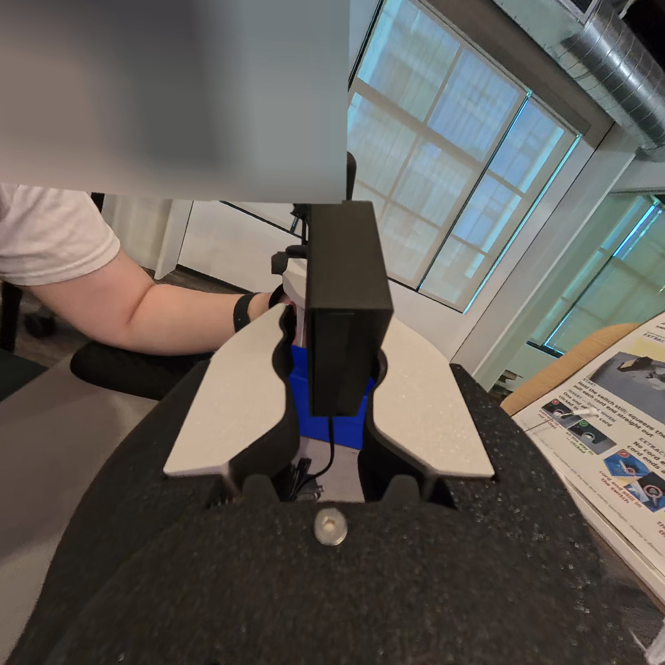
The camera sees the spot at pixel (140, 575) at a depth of 0.04 metres.
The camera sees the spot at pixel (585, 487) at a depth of 0.31 metres.
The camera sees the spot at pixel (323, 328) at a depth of 0.08 metres.
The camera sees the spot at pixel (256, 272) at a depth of 2.84 metres.
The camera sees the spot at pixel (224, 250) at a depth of 2.71 metres.
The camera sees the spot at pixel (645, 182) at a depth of 2.44 metres.
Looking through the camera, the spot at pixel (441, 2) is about 2.20 metres away.
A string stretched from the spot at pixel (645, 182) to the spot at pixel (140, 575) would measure 3.90 metres.
